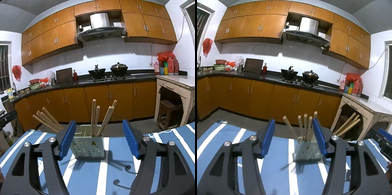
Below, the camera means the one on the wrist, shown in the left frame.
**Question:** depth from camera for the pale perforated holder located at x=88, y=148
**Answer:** 0.3m

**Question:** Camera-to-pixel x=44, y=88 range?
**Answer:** 1.7m

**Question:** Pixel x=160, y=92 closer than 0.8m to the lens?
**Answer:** No

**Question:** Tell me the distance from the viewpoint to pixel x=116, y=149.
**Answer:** 0.4m

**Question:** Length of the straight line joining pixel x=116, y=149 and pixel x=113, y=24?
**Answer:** 2.2m

